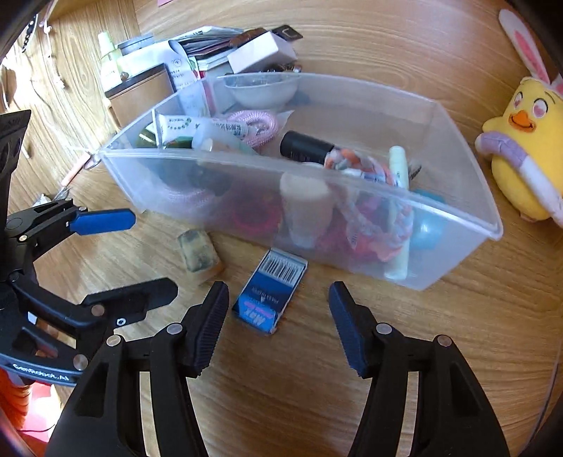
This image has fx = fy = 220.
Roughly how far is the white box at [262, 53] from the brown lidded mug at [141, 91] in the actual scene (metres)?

roughly 0.156 metres

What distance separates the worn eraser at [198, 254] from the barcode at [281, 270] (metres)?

roughly 0.056 metres

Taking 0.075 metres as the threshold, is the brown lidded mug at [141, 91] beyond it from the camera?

yep

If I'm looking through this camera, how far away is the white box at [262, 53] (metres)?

roughly 0.203 metres

